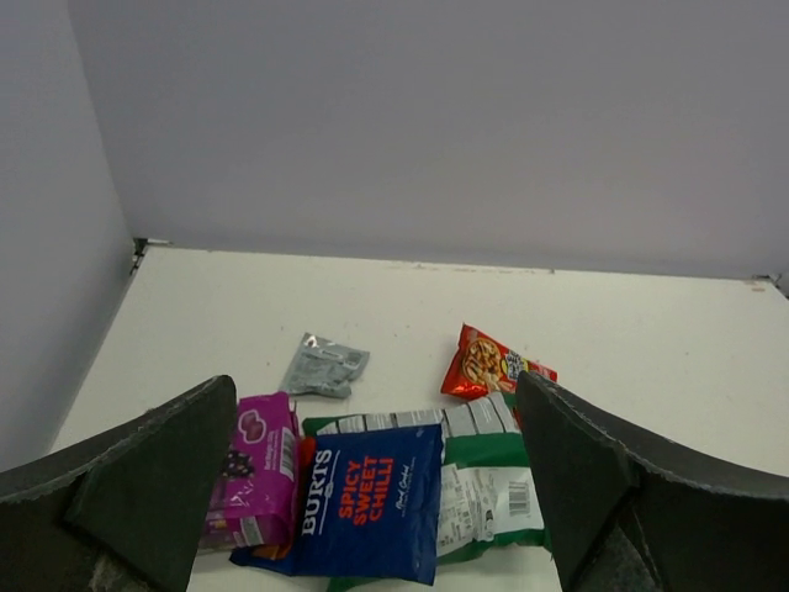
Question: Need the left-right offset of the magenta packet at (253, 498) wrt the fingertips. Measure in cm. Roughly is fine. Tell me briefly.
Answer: 12 cm left, approximately.

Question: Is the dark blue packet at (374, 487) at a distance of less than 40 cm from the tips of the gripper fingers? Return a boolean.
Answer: True

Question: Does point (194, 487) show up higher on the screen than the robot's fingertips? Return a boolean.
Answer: False.

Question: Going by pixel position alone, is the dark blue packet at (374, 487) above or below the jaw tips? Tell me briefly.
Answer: In the camera image, the dark blue packet at (374, 487) is below the jaw tips.

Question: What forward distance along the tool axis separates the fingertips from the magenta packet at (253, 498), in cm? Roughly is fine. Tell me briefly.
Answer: 6 cm forward.

